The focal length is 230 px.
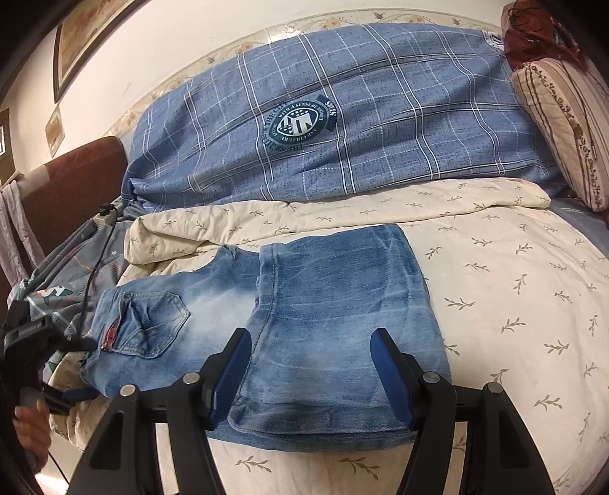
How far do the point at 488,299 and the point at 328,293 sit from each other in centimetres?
14.7

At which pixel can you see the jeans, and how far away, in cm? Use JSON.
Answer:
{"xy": [297, 304], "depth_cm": 20.5}

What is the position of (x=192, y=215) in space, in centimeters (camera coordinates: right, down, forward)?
(-23.0, -10.5, 41.3)

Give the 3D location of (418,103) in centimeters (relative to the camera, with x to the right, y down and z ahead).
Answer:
(21.0, -31.6, 32.8)

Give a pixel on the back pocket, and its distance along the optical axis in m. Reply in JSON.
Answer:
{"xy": [152, 324], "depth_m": 0.221}

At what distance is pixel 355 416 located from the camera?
119 mm

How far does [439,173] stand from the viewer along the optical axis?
1.119 feet

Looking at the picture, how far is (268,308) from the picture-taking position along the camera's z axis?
0.210 m

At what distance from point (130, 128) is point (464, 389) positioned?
1.267 meters

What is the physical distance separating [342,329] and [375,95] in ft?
1.448

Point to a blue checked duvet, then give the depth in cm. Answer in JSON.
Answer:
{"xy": [342, 114], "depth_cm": 37.4}

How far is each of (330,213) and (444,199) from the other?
18.7 centimetres

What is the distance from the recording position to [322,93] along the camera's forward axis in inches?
15.03

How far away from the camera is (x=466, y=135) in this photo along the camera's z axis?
0.321 m

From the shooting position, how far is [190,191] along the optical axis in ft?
1.454

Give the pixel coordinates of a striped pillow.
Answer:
[563, 126]

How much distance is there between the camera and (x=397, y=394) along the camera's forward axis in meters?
0.073

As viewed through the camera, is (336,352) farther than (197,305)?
No

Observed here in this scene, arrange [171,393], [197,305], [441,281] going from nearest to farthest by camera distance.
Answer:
[171,393] → [441,281] → [197,305]

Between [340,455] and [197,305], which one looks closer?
[340,455]

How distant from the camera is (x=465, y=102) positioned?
0.304 meters

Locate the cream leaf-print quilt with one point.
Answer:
(513,297)
